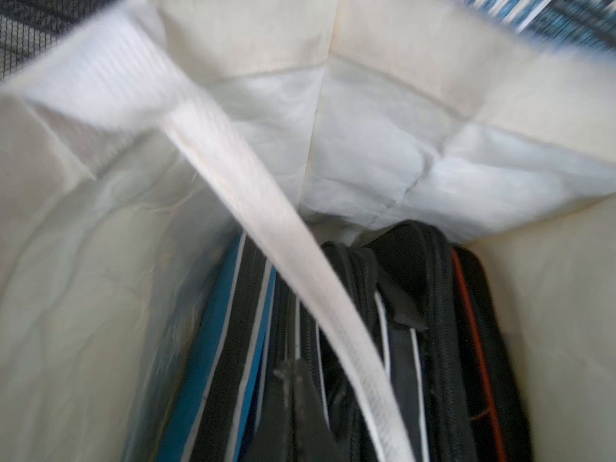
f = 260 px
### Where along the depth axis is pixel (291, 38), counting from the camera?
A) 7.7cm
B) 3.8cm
A

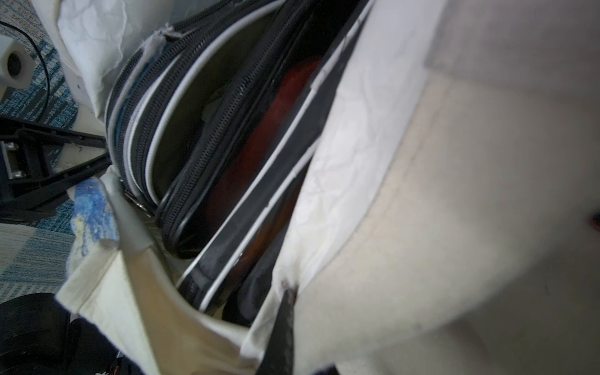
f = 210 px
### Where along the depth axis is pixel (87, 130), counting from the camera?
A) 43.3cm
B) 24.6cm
A

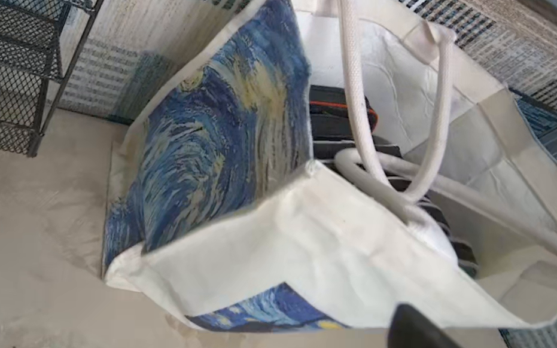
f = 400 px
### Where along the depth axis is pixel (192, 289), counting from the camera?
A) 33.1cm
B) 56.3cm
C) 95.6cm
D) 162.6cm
A

